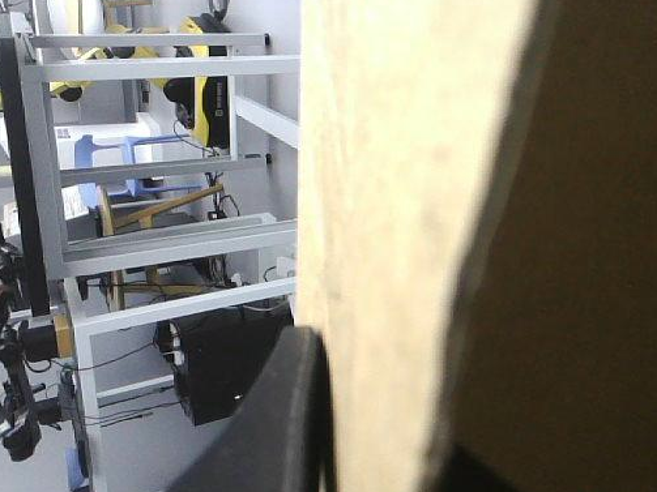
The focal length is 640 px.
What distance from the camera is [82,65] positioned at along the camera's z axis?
67.97 inches

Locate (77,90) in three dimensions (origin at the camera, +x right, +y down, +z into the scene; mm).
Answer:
(-1240, -771, 3155)

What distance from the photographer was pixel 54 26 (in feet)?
11.131

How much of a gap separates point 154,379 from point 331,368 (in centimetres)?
260.1

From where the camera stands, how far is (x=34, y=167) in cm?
170.3

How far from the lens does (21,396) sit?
1960 mm

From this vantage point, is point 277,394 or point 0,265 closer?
point 277,394

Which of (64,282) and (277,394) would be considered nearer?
(277,394)

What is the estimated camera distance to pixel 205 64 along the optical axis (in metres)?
1.875

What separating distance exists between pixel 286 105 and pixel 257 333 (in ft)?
3.221

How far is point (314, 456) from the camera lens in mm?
82

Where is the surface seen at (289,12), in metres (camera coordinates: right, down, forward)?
(-0.162, -0.971, 2.623)

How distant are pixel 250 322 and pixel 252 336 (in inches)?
2.11

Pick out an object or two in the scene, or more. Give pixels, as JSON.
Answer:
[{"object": "board", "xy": [431, 183]}]

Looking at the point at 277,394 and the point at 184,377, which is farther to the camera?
the point at 184,377

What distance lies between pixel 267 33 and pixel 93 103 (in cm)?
233.5

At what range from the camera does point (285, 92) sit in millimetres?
2680

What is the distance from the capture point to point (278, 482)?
0.071 meters
